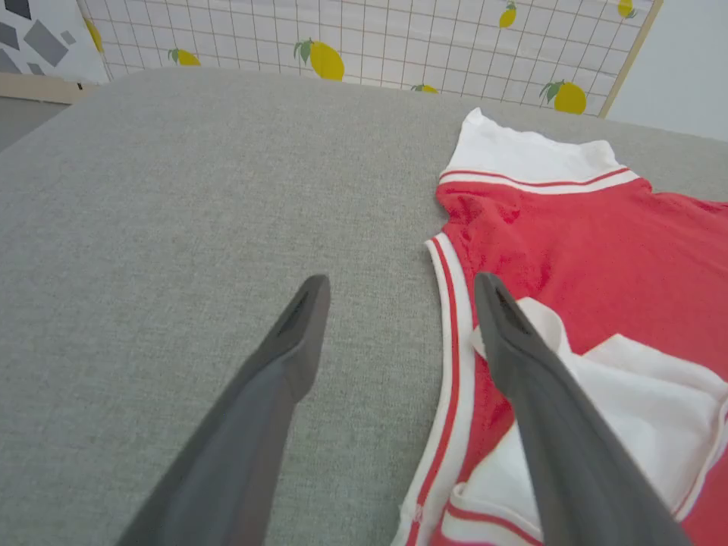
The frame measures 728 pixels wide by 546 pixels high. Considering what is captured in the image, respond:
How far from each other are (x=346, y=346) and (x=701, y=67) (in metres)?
1.29

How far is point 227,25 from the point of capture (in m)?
0.84

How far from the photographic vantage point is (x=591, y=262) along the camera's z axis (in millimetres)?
219

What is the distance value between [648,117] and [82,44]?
154.3 cm

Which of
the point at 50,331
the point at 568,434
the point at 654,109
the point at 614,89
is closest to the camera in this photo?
the point at 568,434

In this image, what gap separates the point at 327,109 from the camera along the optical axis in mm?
344

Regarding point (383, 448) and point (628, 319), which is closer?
point (383, 448)

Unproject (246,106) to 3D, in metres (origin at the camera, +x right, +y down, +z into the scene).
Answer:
(-0.107, -0.153, 0.340)

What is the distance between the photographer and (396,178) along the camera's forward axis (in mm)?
269

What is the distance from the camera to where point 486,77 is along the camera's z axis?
0.83 meters

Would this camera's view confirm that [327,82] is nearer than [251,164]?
No

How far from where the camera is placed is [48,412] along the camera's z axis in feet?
0.53

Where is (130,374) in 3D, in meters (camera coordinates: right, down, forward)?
(-0.105, 0.046, 0.173)

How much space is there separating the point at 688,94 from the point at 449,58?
28.76 inches

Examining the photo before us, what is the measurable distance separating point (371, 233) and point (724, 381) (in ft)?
0.64

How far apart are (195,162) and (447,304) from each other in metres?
0.21

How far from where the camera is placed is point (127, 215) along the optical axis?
237mm

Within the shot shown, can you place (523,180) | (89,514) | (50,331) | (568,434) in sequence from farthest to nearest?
1. (523,180)
2. (50,331)
3. (89,514)
4. (568,434)

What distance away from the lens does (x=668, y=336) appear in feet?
0.62

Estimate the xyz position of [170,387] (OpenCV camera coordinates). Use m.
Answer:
(-0.086, 0.051, 0.170)

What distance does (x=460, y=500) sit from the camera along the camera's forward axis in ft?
0.43

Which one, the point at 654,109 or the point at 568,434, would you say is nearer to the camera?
the point at 568,434

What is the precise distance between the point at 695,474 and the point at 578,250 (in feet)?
0.42
